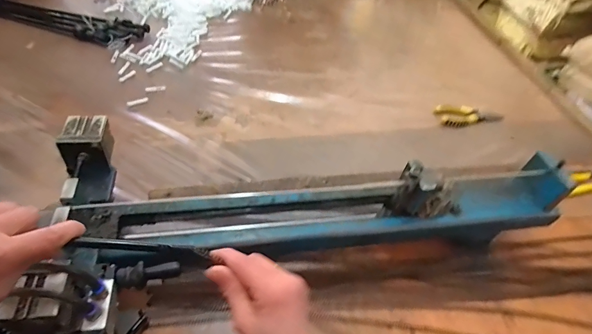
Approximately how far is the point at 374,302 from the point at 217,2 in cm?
89.0

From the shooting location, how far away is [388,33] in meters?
1.044

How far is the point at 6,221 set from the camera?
0.264m

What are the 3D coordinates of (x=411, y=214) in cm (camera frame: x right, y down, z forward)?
(16.2, 6.7, 52.0)

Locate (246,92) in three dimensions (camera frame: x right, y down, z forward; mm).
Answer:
(-115, -169, 817)

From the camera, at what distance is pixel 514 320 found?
54.1 cm

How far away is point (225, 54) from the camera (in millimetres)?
907

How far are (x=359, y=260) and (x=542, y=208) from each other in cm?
28.4

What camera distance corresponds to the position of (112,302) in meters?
0.364

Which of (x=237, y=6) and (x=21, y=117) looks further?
(x=237, y=6)

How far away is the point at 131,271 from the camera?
0.386m

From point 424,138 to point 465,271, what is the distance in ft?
1.057

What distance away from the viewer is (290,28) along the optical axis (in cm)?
101.5

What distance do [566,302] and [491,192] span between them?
194 millimetres

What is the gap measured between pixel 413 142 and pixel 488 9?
4.938ft

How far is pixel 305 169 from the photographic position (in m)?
0.670

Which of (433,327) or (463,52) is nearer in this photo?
(433,327)

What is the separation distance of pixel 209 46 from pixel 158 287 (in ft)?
2.069

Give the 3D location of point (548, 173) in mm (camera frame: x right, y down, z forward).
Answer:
(370, 9, 553)

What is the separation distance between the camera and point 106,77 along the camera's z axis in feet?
2.873

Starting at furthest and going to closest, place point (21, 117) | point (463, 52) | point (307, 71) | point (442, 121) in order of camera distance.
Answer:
point (463, 52) → point (307, 71) → point (442, 121) → point (21, 117)

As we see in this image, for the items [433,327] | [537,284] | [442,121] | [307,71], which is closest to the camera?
[433,327]
